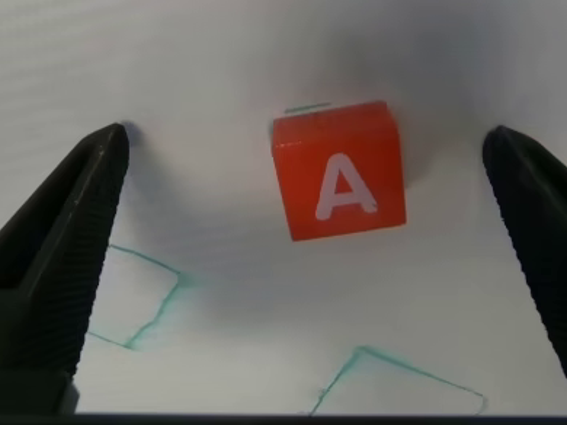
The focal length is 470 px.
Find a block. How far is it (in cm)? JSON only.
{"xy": [336, 146], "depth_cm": 10.6}
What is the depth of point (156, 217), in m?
0.14
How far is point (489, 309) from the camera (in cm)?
15.0
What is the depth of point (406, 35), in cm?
11.0
